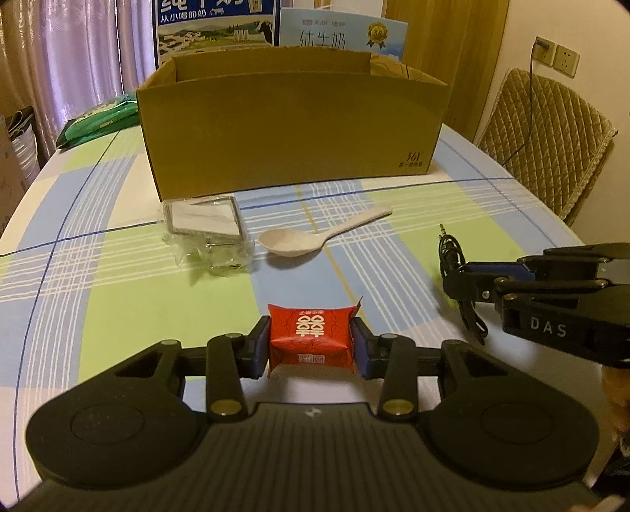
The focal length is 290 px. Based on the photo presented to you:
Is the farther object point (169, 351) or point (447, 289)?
point (447, 289)

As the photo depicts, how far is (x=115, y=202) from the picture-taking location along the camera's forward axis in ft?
0.93

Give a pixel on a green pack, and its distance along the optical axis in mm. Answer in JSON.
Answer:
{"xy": [102, 117], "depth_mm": 391}

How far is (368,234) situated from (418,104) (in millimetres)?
161

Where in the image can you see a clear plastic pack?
[204,220]

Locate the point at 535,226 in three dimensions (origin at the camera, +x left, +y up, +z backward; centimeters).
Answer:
(-30.1, 3.4, -31.3)

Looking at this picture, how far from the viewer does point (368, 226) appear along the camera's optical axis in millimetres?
284

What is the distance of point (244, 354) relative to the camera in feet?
0.33

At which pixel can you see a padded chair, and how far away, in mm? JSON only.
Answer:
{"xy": [546, 138], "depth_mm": 595}

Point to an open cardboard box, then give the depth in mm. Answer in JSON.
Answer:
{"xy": [290, 129], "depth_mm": 269}

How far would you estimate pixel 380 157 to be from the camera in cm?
32.4

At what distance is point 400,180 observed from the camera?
0.35 m

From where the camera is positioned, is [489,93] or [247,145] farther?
[489,93]

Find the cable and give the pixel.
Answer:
(449, 248)

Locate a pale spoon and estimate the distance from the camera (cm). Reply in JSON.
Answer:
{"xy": [299, 237], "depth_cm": 25.8}

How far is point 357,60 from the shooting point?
409 millimetres

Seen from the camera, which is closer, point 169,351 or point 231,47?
point 169,351

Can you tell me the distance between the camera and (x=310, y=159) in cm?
30.1

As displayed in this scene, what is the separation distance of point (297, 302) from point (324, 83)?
0.20 meters

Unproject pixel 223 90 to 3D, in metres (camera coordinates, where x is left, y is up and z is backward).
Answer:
(0.078, 0.140, -0.220)

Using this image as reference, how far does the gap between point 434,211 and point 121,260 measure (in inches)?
12.91

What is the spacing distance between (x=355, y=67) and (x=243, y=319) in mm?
432

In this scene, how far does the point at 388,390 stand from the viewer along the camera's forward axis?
6.8cm
